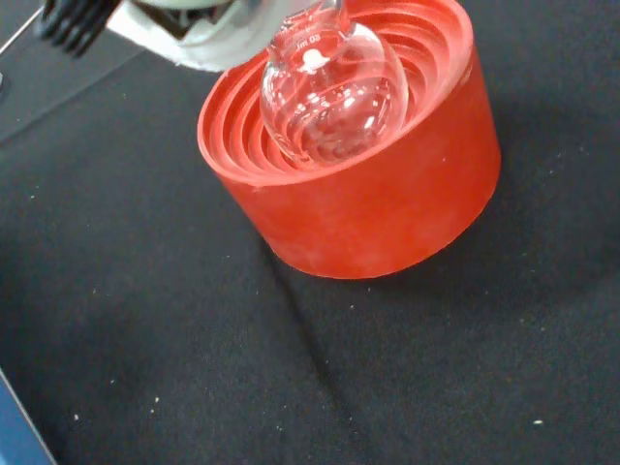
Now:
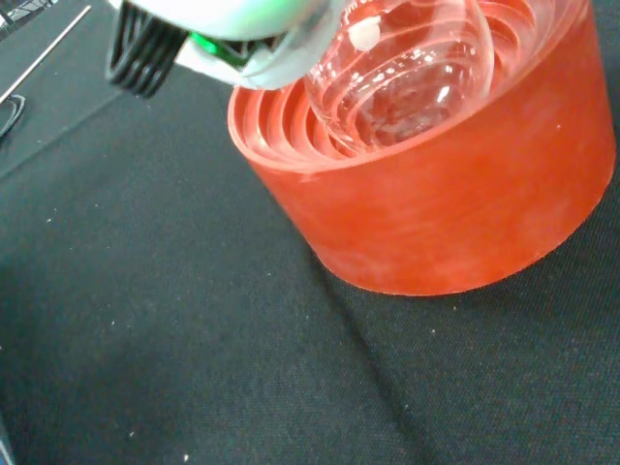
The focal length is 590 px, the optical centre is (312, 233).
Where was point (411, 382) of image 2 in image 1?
[332, 344]
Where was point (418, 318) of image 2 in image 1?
[341, 296]
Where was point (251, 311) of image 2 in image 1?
[212, 286]
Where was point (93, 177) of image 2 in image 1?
[73, 160]
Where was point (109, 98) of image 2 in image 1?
[87, 83]
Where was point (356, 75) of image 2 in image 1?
[300, 105]
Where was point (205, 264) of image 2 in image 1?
[175, 245]
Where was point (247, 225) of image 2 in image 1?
[211, 213]
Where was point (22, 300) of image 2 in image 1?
[11, 269]
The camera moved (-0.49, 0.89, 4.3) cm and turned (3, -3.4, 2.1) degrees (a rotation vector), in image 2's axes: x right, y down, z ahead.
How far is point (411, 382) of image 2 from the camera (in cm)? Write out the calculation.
Match in image 1: (332, 344)
Lens distortion: small
Corrected for the turn = (332, 344) rotated by (-3, 3.4, -2.1) degrees = (372, 375)
Parallax in x = 372 - 411 = -39 px
Pixels from centre = 372 - 312 = 60 px
Depth = (focal length * move right - pixels from centre * move ahead) / parallax = (590 * (-0.49) - 60 * 4.3) / (-39) = (-289.1 - 258) / (-39) = -547.1 / (-39) = 14.0 cm
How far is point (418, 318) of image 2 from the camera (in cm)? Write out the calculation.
Match in image 1: (341, 296)
Lens distortion: small
Corrected for the turn = (341, 296) rotated by (-3, 3.4, -2.1) degrees = (379, 326)
Parallax in x = 379 - 418 = -39 px
Pixels from centre = 379 - 312 = 67 px
Depth = (focal length * move right - pixels from centre * move ahead) / parallax = (590 * (-0.49) - 67 * 4.3) / (-39) = (-289.1 - 288.1) / (-39) = -577.2 / (-39) = 14.8 cm
